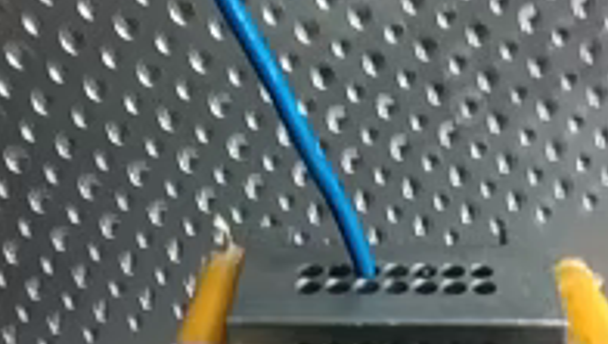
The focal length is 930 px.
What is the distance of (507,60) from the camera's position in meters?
0.340

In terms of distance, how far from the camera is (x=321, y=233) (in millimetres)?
381

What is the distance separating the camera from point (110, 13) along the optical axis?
0.328 m

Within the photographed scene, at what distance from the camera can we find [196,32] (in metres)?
0.332

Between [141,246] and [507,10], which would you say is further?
[141,246]

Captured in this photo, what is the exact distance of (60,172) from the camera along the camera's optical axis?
364mm

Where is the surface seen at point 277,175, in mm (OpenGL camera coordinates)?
(-10, -1, -365)

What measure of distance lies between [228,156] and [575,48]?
0.137 metres

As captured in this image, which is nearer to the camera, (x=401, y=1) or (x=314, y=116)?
(x=401, y=1)

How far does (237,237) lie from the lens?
14.96 inches

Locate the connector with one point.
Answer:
(392, 339)

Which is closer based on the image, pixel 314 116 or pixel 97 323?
pixel 314 116

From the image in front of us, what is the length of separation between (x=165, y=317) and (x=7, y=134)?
4.04 inches

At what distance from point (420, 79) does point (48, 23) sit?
133mm

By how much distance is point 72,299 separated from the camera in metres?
0.400

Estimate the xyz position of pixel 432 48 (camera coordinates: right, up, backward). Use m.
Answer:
(0.047, 0.046, -0.339)

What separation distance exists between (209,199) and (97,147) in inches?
1.89

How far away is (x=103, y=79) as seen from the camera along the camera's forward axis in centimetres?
34.1
